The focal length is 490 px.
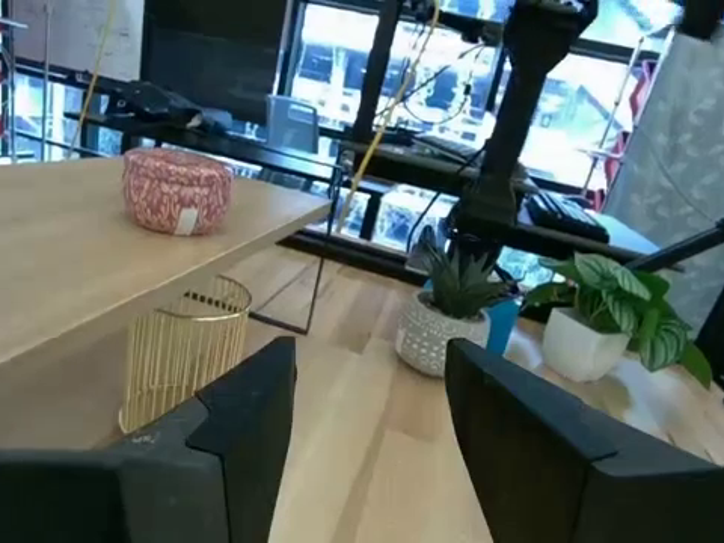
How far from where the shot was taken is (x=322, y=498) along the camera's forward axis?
0.298m

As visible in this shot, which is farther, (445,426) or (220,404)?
(445,426)

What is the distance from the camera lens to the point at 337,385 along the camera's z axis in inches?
16.26

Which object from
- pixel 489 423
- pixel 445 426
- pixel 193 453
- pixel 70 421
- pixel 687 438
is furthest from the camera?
pixel 687 438

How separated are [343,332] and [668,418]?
35.0 cm

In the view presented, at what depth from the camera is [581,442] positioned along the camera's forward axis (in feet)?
0.211

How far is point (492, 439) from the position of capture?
0.085 m

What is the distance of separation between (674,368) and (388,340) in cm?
41.0

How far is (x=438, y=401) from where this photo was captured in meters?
0.424

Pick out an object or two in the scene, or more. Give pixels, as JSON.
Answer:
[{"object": "top plank", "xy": [21, 240]}]

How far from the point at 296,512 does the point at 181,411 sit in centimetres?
24.8

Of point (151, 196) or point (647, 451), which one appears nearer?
point (647, 451)

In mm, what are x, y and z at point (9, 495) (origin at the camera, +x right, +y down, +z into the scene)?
(-25, 16, 33)

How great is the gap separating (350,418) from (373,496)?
0.246 feet

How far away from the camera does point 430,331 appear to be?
1.592ft

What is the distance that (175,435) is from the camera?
6.1 centimetres

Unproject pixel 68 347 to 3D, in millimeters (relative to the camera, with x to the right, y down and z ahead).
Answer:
(-115, 30, 182)

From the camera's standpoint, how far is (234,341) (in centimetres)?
33.9
